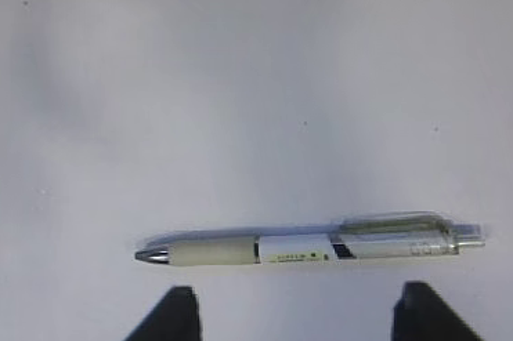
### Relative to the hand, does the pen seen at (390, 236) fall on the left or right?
That's right.

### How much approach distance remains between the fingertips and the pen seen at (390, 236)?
I'd say 14.3 cm.

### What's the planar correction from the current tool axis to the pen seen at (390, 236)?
It's 4.3 cm right and 7.2 cm down in the gripper's frame.

